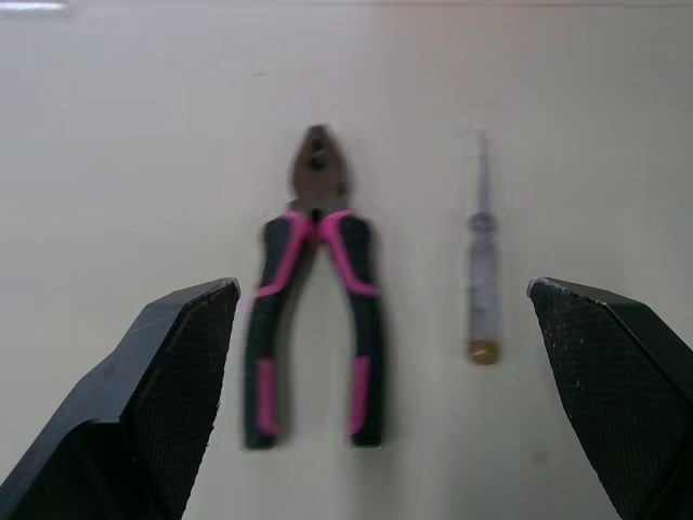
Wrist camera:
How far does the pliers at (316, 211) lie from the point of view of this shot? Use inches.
roughly 8.0 inches

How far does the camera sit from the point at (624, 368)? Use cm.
roughly 6.9 centimeters

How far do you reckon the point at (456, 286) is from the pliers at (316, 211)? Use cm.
roughly 7.3 centimeters

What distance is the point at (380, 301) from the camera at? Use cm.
roughly 18.8 centimeters

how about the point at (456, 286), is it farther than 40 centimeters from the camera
no

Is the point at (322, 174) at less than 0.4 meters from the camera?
yes

